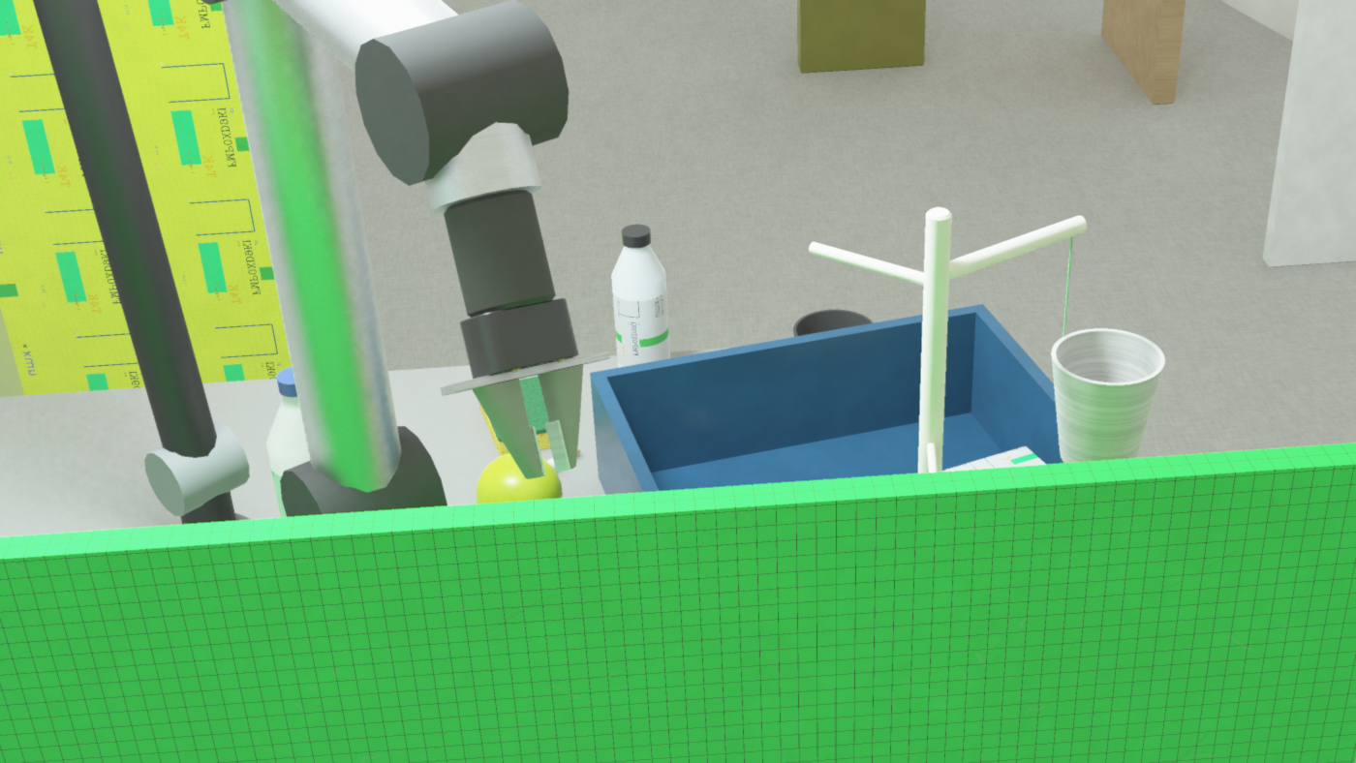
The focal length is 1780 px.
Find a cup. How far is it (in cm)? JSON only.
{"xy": [1099, 406], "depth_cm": 128.9}
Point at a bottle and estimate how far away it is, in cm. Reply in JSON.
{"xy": [639, 300], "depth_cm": 184.2}
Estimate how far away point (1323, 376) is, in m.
3.440
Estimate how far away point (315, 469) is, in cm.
139.6
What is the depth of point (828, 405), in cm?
175.9
